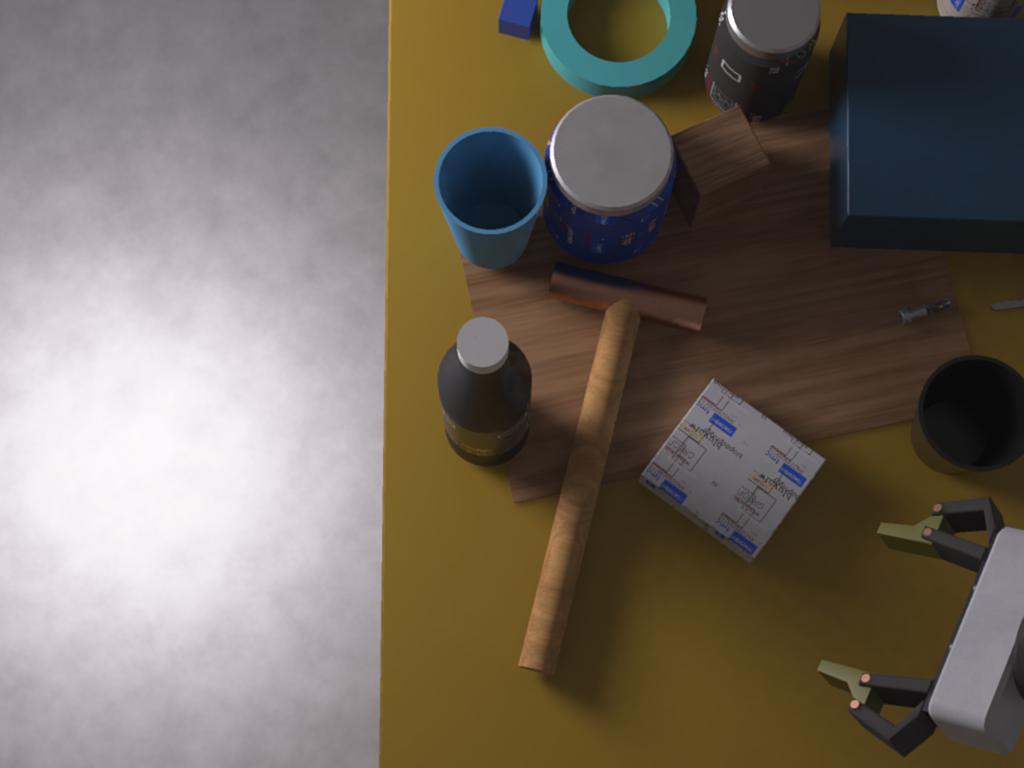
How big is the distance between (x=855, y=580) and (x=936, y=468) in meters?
0.096

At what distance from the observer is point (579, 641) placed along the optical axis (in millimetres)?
1227

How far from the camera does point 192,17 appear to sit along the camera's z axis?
2280 millimetres

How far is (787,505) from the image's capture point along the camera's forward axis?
1218 mm

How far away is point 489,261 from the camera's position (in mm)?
1260

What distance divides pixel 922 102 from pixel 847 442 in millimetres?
243

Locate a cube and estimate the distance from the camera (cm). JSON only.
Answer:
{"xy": [518, 18], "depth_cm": 130.8}

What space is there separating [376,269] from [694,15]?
95.3 cm

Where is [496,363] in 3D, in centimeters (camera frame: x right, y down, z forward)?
(-0.9, -1.2, 103.3)

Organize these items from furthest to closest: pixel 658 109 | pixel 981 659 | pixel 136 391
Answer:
1. pixel 136 391
2. pixel 658 109
3. pixel 981 659

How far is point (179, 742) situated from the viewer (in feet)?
6.793

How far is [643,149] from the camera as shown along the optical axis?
1.185 metres

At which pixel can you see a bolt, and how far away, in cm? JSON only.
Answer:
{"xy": [922, 311], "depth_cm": 126.9}

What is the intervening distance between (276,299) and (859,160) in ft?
3.612

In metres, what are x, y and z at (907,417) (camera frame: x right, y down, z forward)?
(0.280, 0.024, 1.262)

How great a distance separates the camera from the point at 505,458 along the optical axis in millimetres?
1240

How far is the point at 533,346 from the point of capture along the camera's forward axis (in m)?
1.273

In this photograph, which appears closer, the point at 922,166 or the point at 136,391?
the point at 922,166
